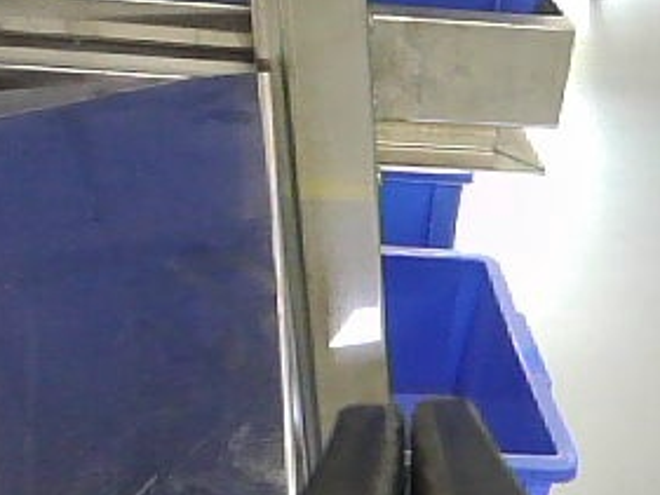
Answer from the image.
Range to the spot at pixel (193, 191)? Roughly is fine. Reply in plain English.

The depth is 523 millimeters.

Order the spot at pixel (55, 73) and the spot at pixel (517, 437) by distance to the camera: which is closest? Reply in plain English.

The closer one is the spot at pixel (55, 73).

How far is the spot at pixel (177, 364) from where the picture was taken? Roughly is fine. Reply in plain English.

I'd estimate 403 millimeters.

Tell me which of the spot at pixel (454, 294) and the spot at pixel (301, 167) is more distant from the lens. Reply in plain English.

The spot at pixel (454, 294).

